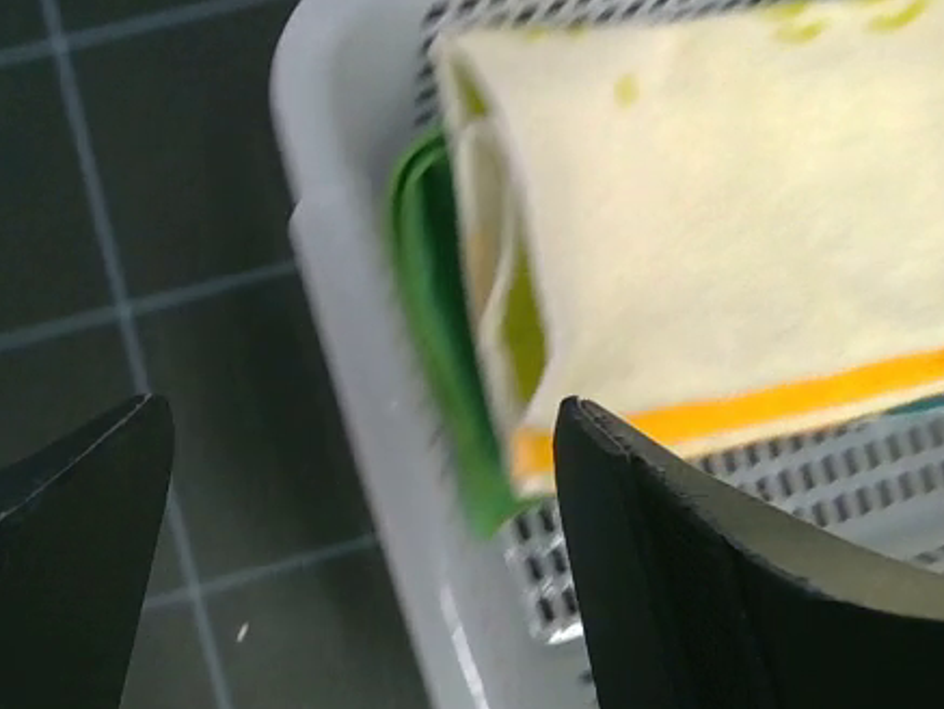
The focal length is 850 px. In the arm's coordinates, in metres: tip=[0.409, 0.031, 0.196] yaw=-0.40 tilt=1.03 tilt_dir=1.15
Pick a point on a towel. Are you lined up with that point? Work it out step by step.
Towel: at (763, 221)
Where the gripper would land if lowered vertically: (351, 434)
Error right in the picture ≈ 0.131 m
Error up in the picture ≈ 0.070 m
Picture right, in the arm's axes = (cos(yaw), sin(yaw)) = (cos(-0.40), sin(-0.40)) = (0.921, -0.389)
Picture up, in the arm's axes = (-sin(yaw), cos(yaw)) = (0.389, 0.921)
Move = error right × picture right + error up × picture up = 0.131 × (0.921, -0.389) + 0.070 × (0.389, 0.921) = (0.148, 0.014) m
Goal = tip + move = (0.409, 0.031) + (0.148, 0.014) = (0.557, 0.045) m
Distance to move = √(0.148² + 0.014²) = 0.149 m
Lined up (within 0.02 m)? 0.149 ≥ 0.02, so no
